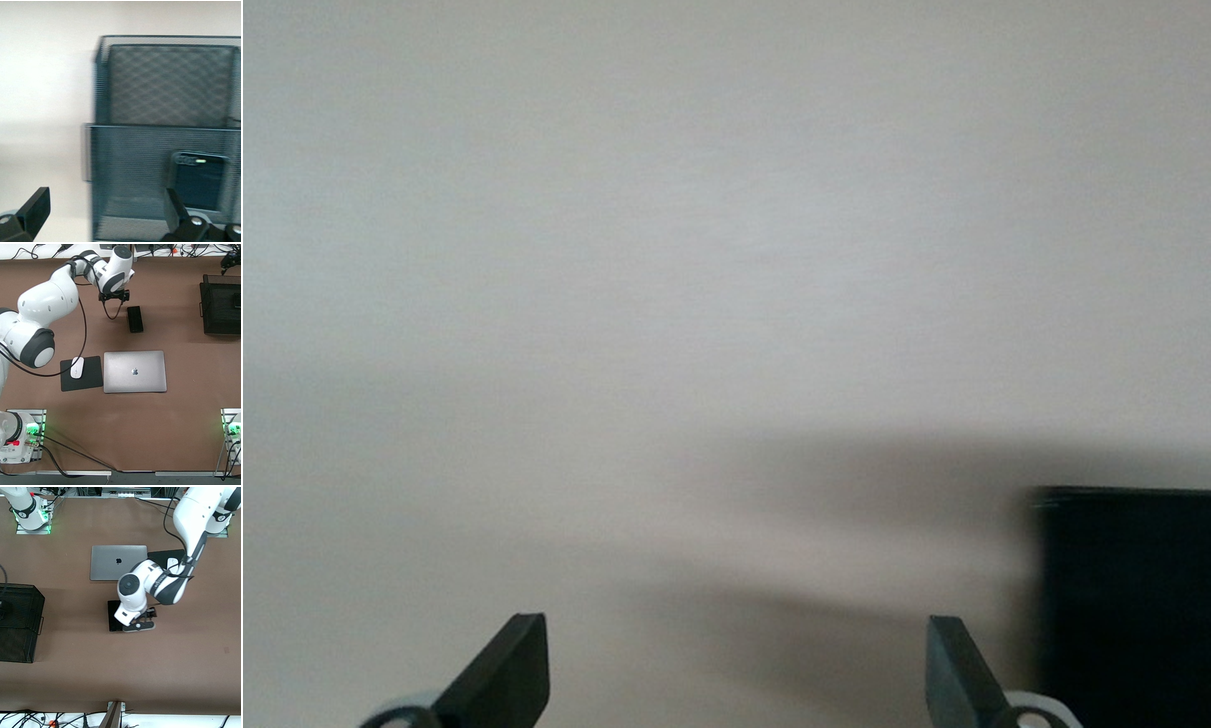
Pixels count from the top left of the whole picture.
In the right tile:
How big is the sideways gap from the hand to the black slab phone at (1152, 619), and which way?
Right 118 millimeters.
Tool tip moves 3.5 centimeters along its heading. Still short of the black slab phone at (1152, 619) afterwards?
Nope.
